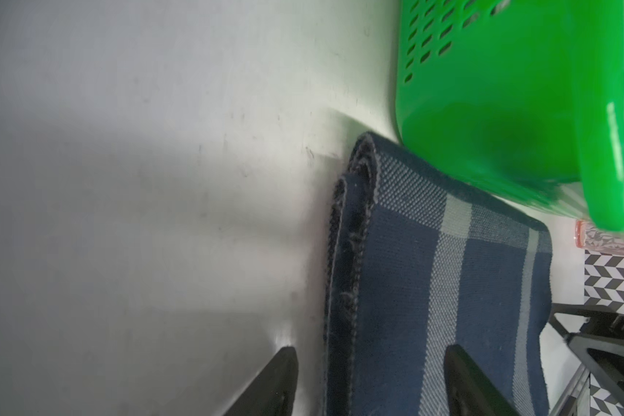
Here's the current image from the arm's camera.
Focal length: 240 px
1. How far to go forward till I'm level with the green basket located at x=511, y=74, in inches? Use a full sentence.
To be level with the green basket located at x=511, y=74, the gripper must still advance 1.4 in.
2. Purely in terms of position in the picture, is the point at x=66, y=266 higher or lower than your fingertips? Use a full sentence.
The point at x=66, y=266 is higher in the picture.
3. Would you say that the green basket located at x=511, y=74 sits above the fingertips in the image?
Yes.
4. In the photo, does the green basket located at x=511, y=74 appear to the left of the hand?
no
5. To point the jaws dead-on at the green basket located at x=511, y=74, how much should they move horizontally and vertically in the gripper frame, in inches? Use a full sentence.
Aligning the claw with the green basket located at x=511, y=74 in gripper coordinates takes 2.3 in right and 3.5 in up.
